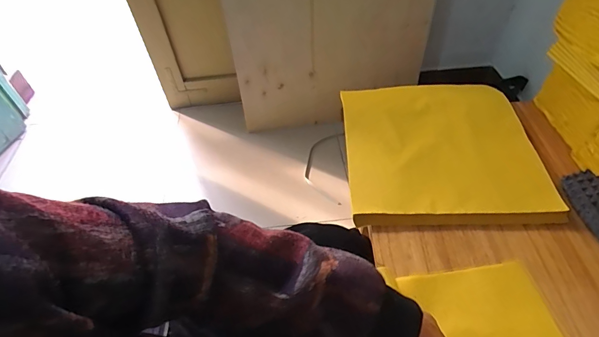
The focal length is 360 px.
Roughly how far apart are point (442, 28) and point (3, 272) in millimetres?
1326

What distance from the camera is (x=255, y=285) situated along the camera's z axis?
1.019ft

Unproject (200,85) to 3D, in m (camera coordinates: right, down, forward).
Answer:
(-0.357, -0.297, 1.290)

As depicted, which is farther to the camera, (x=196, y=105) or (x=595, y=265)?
(x=196, y=105)

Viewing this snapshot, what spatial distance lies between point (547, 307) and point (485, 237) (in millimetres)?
104

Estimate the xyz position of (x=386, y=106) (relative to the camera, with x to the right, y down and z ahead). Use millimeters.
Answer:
(154, -109, 639)

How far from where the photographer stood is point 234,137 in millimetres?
1286

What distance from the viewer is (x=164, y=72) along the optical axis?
123.7cm

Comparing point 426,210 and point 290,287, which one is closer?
point 290,287

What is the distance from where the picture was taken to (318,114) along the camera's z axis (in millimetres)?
1287

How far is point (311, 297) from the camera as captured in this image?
31.0 cm

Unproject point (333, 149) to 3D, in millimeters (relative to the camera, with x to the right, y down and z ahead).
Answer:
(114, -66, 1224)

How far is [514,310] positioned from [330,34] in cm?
87.6

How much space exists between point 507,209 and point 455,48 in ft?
2.987

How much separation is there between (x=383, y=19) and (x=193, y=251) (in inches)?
38.99

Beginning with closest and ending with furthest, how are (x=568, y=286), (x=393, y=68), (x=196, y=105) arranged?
1. (x=568, y=286)
2. (x=393, y=68)
3. (x=196, y=105)

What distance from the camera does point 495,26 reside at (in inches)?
48.34

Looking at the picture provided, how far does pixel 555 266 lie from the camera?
46.7cm

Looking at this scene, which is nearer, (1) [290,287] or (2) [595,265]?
(1) [290,287]

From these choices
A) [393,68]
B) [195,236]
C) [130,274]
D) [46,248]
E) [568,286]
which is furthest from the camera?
[393,68]

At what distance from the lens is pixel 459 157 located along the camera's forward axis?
574 millimetres

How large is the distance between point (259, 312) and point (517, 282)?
33.2cm

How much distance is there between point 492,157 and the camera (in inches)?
22.52
